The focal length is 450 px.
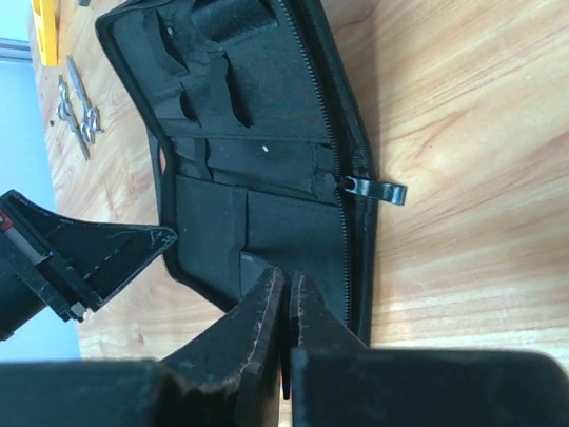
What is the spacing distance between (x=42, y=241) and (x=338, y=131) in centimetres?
22.8

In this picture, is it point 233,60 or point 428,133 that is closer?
point 428,133

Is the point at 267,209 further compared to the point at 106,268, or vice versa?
the point at 106,268

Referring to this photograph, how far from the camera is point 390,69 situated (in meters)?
0.193

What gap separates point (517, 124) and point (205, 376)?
5.32 inches

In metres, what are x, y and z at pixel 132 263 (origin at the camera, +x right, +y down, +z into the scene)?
(-0.115, 0.038, 0.349)

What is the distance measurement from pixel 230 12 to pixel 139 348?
41.1 centimetres

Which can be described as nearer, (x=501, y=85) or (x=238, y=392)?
(x=238, y=392)

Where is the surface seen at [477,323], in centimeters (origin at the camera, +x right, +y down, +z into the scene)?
(7.5, 4.2, 16.9)

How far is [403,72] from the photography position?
0.187 m

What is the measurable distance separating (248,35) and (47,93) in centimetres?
66.9

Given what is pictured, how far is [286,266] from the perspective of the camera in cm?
25.7

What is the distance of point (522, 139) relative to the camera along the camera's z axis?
0.492 feet

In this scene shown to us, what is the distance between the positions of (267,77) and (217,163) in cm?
9.4

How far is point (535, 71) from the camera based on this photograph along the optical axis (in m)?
0.144

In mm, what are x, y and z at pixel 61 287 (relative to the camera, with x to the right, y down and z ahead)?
(-151, 50, 313)

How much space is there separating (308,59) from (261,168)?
0.084 metres

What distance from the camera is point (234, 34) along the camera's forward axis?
224mm

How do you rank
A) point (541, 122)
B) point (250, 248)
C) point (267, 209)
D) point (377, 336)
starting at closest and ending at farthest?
point (541, 122) < point (377, 336) < point (267, 209) < point (250, 248)

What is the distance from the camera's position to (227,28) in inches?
8.81

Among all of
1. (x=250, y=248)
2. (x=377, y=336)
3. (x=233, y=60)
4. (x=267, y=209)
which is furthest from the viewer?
(x=250, y=248)

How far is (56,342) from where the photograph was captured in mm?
833

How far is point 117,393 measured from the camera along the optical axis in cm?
3.3
